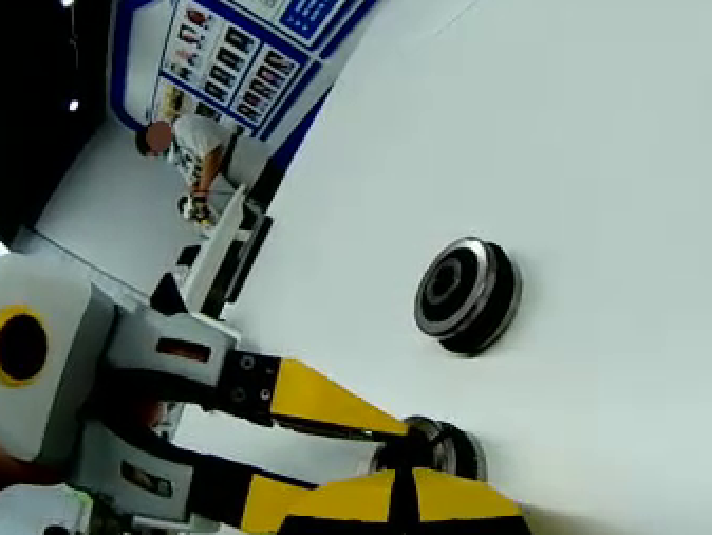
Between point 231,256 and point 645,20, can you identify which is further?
point 231,256

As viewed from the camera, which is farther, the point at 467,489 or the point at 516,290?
the point at 516,290

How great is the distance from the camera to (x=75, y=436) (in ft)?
0.48

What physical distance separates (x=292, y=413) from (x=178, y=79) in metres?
3.88

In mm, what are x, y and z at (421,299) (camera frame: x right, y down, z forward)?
(26, 13, 178)

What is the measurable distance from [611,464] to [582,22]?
22.7 centimetres

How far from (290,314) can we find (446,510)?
0.32m

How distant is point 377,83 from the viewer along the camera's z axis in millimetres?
568

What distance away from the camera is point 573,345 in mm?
123

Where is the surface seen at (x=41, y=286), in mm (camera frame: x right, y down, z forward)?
(-116, 7, 135)

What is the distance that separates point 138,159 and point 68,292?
16.032ft

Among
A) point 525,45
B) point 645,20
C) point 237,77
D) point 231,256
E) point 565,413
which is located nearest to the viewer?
point 565,413

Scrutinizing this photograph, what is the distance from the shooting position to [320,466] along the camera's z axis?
0.723ft

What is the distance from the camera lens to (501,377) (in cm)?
14.4

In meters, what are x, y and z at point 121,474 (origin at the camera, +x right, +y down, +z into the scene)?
(-0.090, 0.077, 0.139)

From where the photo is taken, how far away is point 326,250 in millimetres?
387

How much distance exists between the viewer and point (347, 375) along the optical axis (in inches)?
9.63

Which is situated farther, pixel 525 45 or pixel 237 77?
pixel 237 77

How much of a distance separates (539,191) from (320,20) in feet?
8.91

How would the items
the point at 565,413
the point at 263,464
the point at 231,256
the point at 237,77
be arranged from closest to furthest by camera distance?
the point at 565,413 < the point at 263,464 < the point at 231,256 < the point at 237,77

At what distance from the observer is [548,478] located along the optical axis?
0.11 m

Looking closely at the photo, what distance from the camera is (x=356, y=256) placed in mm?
322

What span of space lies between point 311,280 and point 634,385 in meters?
0.31
